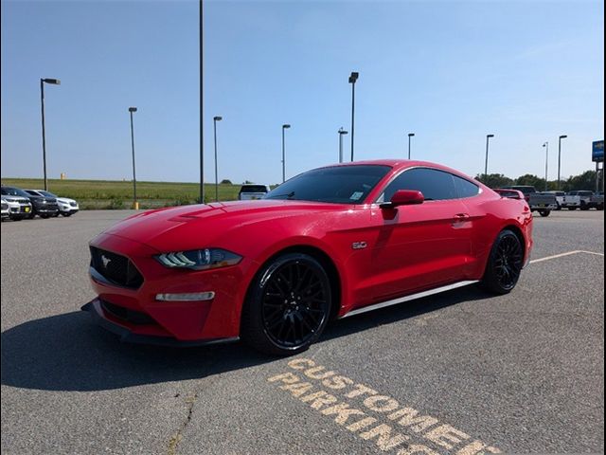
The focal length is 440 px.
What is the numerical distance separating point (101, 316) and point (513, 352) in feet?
10.0

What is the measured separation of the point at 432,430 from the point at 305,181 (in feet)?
9.68

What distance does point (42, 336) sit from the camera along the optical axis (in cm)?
353

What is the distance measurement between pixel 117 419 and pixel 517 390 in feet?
7.67

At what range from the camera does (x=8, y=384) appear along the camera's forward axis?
8.73 feet

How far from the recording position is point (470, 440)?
86.3 inches

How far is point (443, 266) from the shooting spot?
4258mm

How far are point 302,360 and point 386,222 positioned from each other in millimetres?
1362

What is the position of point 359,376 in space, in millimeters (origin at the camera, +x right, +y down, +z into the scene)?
(373, 988, 2914)

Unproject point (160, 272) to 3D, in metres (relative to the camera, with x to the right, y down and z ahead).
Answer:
(-0.92, 0.29, 2.84)

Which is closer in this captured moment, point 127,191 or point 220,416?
point 220,416

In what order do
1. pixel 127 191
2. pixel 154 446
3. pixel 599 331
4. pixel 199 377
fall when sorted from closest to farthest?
pixel 154 446 < pixel 199 377 < pixel 599 331 < pixel 127 191

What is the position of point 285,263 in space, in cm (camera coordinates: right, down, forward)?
(-13, 26, 316)

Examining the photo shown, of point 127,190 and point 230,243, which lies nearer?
point 230,243

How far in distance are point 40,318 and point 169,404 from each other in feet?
7.22

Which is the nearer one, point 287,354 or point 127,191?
point 287,354

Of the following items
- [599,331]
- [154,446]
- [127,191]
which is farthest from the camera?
[127,191]

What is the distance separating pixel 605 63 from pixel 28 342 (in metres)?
4.11

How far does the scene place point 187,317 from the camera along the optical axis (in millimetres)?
2848

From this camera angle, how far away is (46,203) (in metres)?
21.0

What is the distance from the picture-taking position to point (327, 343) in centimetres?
351

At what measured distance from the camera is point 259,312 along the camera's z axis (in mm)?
3047

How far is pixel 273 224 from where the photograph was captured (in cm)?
319
